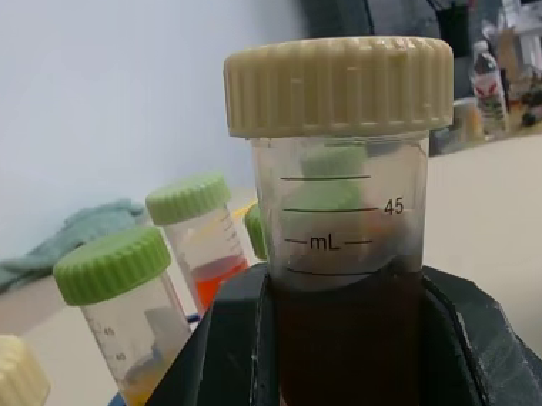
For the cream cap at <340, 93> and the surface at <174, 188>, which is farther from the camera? Looking at the cream cap at <340, 93> and the surface at <174, 188>, the one further back is the surface at <174, 188>.
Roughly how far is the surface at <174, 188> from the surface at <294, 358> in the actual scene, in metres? The surface at <294, 358> lies at a distance from the surface at <174, 188> of about 0.159 metres.
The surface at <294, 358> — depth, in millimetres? The surface at <294, 358> sits 85 millimetres from the camera.
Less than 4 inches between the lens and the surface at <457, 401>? Yes
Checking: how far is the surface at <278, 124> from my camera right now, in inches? The camera is separated from the surface at <278, 124> by 3.0 inches.
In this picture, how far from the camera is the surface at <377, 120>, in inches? Measured from the camera, the surface at <377, 120> is 2.8 inches away.
